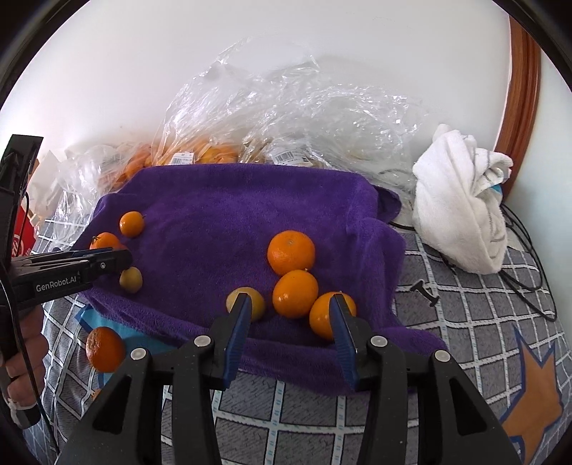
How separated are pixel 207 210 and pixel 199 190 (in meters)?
0.047

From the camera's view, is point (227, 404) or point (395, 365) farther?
point (227, 404)

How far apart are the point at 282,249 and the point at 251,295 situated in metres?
0.045

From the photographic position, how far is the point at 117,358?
0.113m

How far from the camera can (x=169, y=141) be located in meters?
0.319

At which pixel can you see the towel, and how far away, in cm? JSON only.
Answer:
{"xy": [228, 214], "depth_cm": 24.4}

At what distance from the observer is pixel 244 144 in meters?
0.319

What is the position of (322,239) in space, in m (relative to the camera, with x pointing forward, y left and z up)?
(0.216, -0.032, 0.004)

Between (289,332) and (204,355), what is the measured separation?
0.092 metres

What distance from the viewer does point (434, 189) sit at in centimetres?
20.1

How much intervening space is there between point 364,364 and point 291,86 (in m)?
0.359

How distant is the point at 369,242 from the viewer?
169 mm

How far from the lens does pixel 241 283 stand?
0.596 ft

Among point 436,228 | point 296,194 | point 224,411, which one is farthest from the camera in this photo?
point 296,194

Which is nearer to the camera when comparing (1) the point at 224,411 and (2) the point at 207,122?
(1) the point at 224,411

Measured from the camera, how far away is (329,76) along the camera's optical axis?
27.1cm

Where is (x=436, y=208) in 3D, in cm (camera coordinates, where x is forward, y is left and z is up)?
(19.1, -15.2, 3.6)

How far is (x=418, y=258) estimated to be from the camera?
0.192 m
